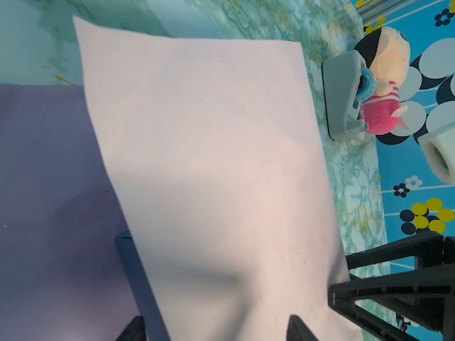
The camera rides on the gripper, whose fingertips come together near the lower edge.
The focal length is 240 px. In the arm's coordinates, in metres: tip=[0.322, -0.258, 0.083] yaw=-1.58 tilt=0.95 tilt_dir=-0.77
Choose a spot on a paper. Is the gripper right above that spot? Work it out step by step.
Paper: pixel (201, 109)
Going straight down, the gripper lands at: (130, 296)
Gap right in the picture ≈ -0.011 m, after correcting for the viewing angle (in raw pixels, the point is right of the landing spot)
Gap up in the picture ≈ 0.080 m
Picture right, in the arm's axes = (cos(yaw), sin(yaw)) = (cos(-1.58), sin(-1.58)) = (-0.009, -1.000)
Picture up, in the arm's axes = (-sin(yaw), cos(yaw)) = (1.000, -0.009)
Move = gap right × picture right + gap up × picture up = -0.011 × (-0.009, -1.000) + 0.080 × (1.000, -0.009) = (0.080, 0.010) m
New position = tip + move = (0.322, -0.258) + (0.080, 0.010) = (0.402, -0.248) m
Distance to move = √(0.080² + 0.010²) = 0.081 m
Lined up (within 0.02 m)? 0.081 ≥ 0.02, so no
